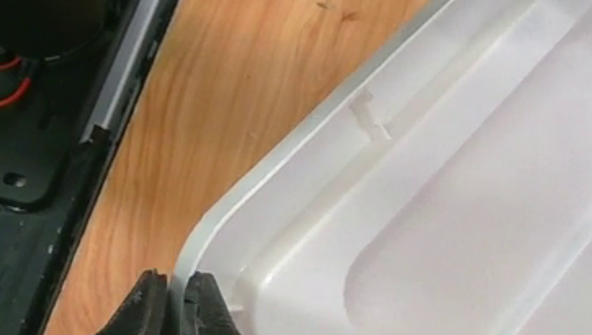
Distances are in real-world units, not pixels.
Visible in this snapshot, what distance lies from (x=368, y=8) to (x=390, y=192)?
0.209 metres

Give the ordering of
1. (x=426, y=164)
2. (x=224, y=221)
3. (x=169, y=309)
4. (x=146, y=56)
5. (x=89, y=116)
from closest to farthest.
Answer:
(x=169, y=309)
(x=224, y=221)
(x=426, y=164)
(x=89, y=116)
(x=146, y=56)

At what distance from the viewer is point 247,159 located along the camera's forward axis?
323 mm

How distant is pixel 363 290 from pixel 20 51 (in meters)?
0.227

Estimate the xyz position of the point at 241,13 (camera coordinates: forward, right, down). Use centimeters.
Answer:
(36.3, -2.9, -7.8)

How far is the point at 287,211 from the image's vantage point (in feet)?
0.537

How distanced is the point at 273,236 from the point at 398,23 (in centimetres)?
22.0

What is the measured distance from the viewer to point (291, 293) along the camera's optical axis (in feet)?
0.536

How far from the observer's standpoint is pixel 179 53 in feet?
1.153

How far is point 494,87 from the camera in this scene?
0.599 ft

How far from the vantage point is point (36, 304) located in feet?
0.960

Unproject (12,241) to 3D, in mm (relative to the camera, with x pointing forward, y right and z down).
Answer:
(303, -128, 33)

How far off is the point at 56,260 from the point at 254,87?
12.4 centimetres

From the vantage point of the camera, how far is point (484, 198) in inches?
7.18

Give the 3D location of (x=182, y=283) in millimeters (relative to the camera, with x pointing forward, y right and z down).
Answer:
(145, -24, 24)

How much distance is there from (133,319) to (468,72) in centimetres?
10.9

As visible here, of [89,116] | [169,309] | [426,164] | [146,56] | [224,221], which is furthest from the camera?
[146,56]

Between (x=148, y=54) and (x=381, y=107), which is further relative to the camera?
(x=148, y=54)

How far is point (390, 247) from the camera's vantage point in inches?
6.83

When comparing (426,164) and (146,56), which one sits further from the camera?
(146,56)

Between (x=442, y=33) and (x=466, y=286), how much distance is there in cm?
6.3

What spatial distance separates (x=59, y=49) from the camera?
32.4 cm
